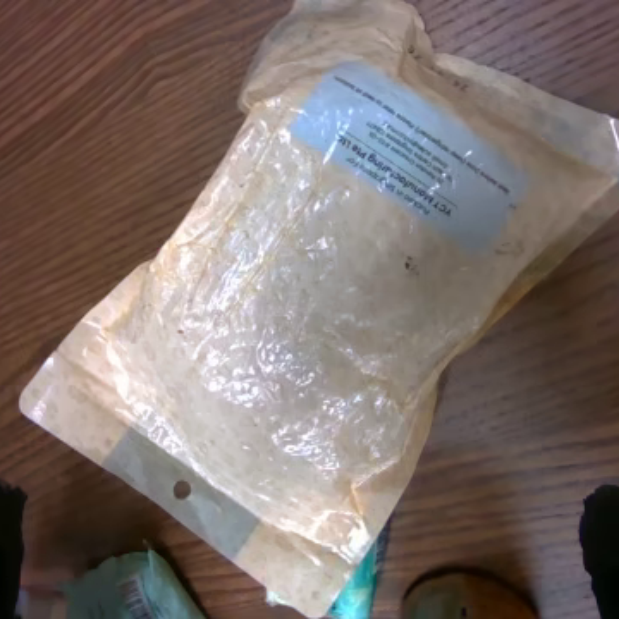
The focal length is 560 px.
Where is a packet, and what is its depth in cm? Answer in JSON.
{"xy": [415, 183], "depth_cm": 18.8}
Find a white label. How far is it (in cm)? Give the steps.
Location: (380, 131)
Edges: (314, 92), (509, 211)
Size in the image = sqrt((509 - 314)**2 + (211 - 92)**2) = 228 px
Actual size ~ 7.6 cm
Depth = focal length * actual size / size in the image = 560 * 7.6 / 228 = 18.7 cm
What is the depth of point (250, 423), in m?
0.216
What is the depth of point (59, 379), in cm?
22.9
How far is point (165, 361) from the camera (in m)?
0.212
